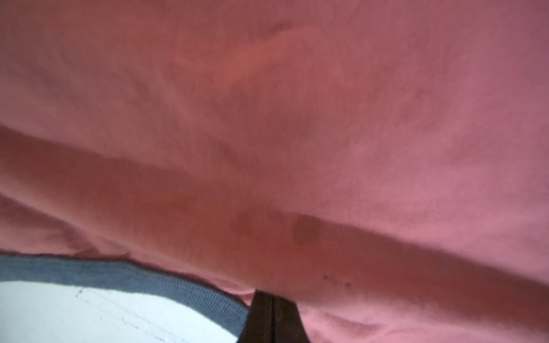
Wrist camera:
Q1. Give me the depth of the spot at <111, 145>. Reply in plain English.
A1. 7.0cm.

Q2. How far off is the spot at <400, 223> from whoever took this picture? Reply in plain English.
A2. It's roughly 7.2cm from the lens.

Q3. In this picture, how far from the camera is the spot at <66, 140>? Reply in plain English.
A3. 7.1cm.

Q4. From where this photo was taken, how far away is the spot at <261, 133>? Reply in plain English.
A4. Around 6.3cm.

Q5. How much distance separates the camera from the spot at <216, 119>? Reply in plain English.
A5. 6.3cm.

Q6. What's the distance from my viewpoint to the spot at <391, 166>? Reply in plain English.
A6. Approximately 6.3cm.

